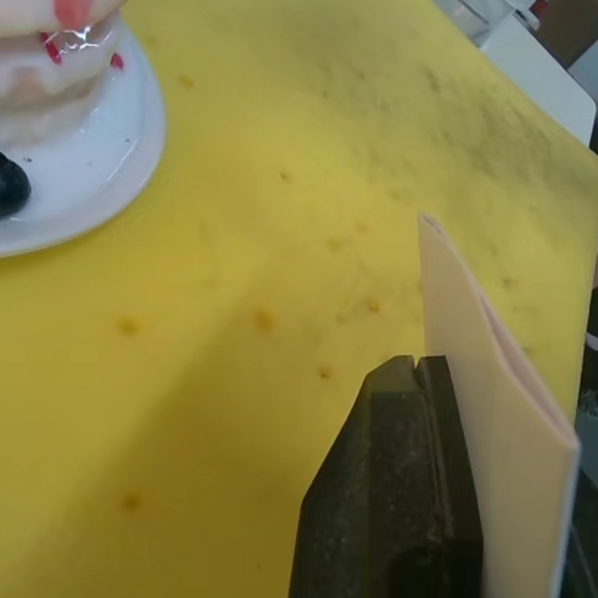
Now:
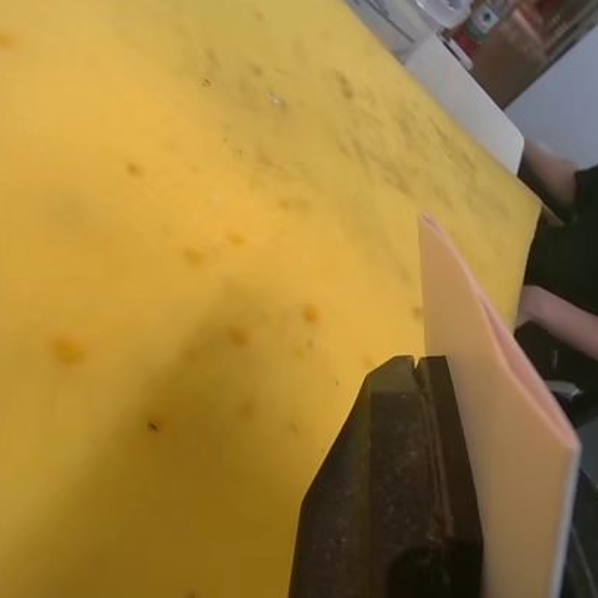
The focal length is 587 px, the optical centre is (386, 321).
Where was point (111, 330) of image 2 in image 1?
[289, 302]
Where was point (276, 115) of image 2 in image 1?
[380, 116]
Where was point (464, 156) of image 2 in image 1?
[540, 134]
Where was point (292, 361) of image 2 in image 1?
[412, 323]
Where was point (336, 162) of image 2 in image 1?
[431, 153]
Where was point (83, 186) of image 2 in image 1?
[255, 193]
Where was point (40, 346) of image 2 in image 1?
[249, 315]
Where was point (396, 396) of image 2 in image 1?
on the gripper
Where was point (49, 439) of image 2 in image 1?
[264, 378]
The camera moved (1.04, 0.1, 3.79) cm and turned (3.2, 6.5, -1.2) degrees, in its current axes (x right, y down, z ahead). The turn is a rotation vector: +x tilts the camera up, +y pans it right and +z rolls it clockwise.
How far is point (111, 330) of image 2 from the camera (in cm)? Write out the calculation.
Same point in image 1: (289, 302)
Lens distortion: small
Without the rotation = (289, 302) rotated by (-3.2, -6.5, 1.2) degrees = (219, 332)
Disparity in x = 219 - 111 = 108 px
Pixels from centre = 219 - 386 = -167 px
Depth = (focal length * move right - pixels from centre * move ahead) / disparity = (587 * 1.04 - (-167) * 3.79) / 108 = (610.48 - (-632.93)) / 108 = 1243.41 / 108 = 11.5 cm
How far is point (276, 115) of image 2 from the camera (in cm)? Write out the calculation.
Same point in image 1: (380, 116)
Lens distortion: small
Without the rotation = (380, 116) rotated by (-3.2, -6.5, 1.2) degrees = (318, 150)
Disparity in x = 318 - 276 = 42 px
Pixels from centre = 318 - 386 = -68 px
Depth = (focal length * move right - pixels from centre * move ahead) / disparity = (587 * 1.04 - (-68) * 3.79) / 42 = (610.48 - (-257.72)) / 42 = 868.2 / 42 = 20.7 cm
